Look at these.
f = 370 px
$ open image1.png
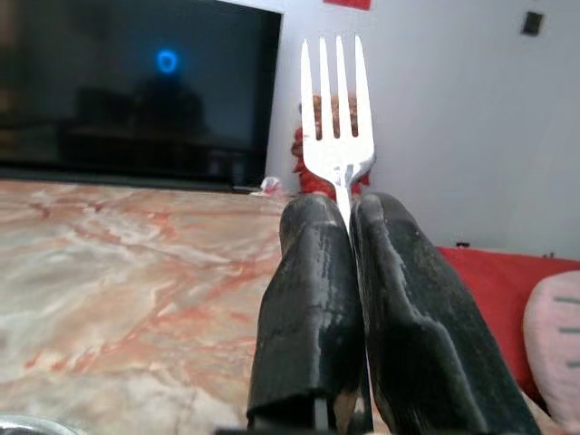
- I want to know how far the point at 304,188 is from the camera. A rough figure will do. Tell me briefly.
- 141 cm, roughly.
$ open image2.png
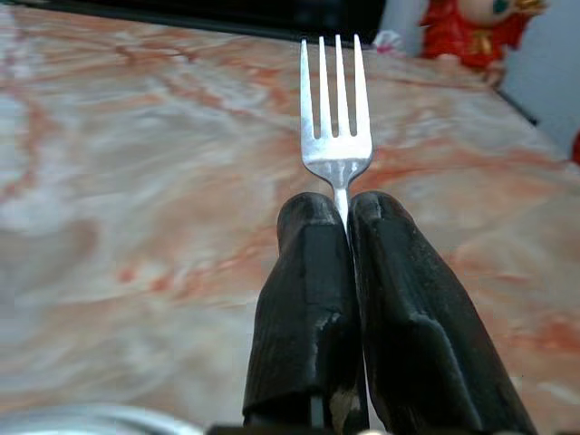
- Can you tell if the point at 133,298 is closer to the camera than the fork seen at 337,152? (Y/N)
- N
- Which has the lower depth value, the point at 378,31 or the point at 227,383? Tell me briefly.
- Going with the point at 227,383.
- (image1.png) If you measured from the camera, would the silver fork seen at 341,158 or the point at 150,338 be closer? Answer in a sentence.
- The closer one is the silver fork seen at 341,158.
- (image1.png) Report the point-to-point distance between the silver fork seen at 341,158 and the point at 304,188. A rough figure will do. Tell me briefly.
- Roughly 129 cm.
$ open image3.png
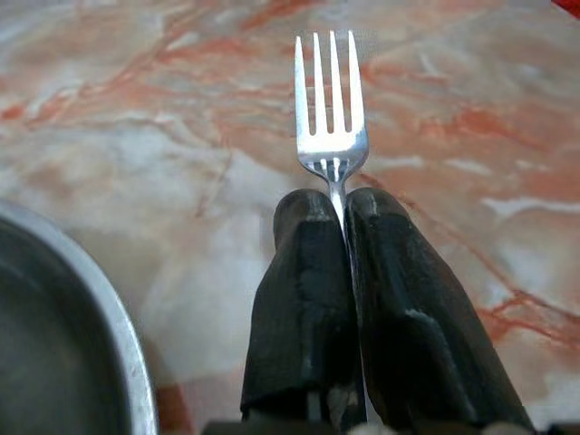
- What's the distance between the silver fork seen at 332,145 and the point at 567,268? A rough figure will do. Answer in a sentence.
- The distance is about 12 cm.
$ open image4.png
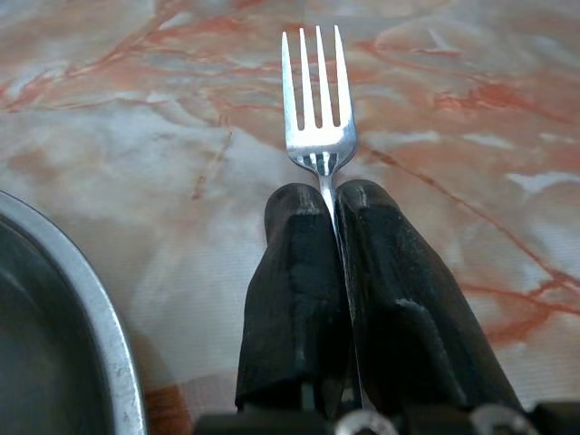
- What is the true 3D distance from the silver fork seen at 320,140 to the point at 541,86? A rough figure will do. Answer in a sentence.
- My estimate is 17 cm.
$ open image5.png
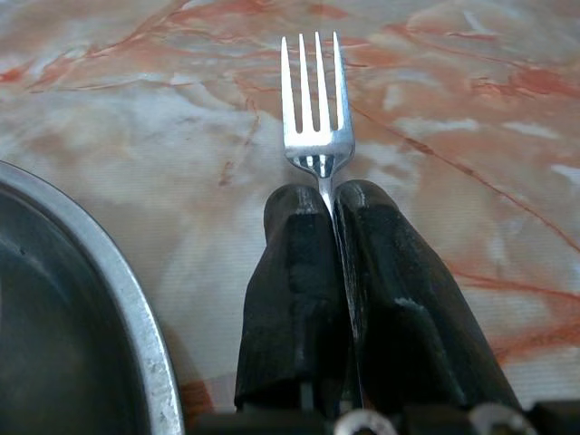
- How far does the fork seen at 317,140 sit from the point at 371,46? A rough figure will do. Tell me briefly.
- 11 cm
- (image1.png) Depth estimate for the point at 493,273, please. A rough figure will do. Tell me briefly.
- Depth: 86 cm.
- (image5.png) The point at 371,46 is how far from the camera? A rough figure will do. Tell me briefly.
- Somewhere near 21 cm.
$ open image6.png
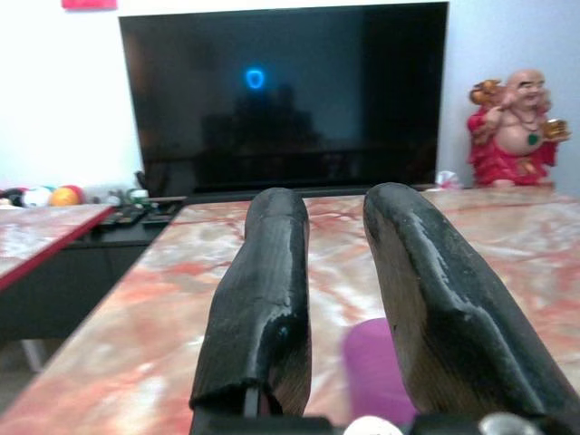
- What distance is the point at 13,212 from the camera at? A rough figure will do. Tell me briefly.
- 92 cm from the camera.
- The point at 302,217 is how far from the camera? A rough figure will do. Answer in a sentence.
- It's 9 cm away.
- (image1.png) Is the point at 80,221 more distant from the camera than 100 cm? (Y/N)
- N
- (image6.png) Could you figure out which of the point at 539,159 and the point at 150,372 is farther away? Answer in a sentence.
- That's the point at 539,159.
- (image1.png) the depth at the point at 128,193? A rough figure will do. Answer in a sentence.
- It's 83 cm away.
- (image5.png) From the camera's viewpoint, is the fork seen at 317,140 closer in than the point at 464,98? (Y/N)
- Y
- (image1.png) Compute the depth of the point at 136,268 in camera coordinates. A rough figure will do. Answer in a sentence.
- It's about 50 cm away.
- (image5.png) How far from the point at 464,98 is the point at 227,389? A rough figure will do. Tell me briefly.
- Roughly 17 cm in a straight line.
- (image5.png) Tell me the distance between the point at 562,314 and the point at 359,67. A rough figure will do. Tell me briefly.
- Just about 15 cm.
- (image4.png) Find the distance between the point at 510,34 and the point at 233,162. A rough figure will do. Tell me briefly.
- Around 24 cm.
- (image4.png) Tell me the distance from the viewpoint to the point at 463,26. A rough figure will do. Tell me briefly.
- Maybe 26 cm.
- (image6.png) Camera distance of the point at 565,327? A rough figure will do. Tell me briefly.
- Depth: 37 cm.
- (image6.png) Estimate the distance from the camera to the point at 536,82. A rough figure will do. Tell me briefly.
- Looks like 122 cm.
